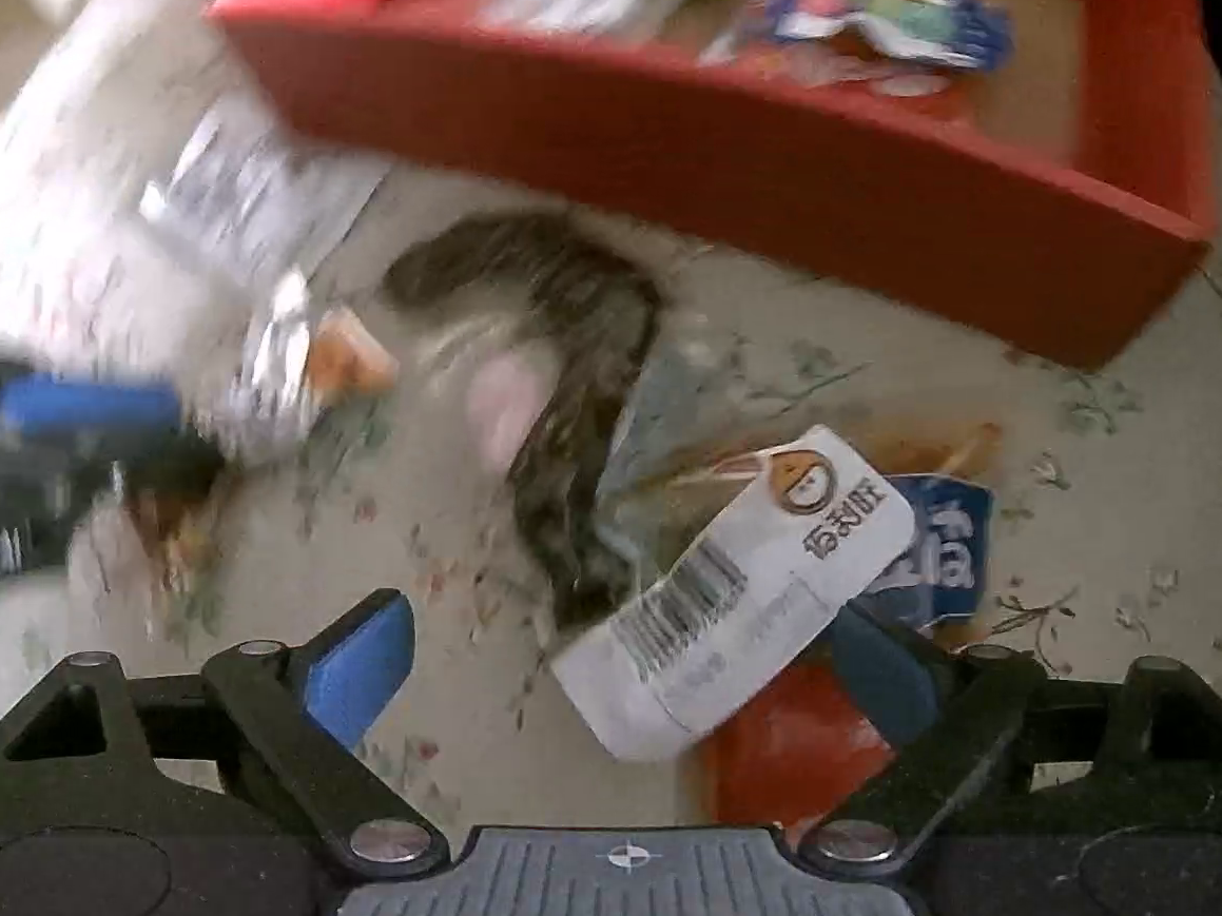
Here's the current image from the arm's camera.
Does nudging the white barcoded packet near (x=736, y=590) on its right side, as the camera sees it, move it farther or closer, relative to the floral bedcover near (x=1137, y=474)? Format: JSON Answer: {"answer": "farther"}
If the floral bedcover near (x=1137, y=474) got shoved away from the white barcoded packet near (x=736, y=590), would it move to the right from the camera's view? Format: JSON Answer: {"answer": "yes"}
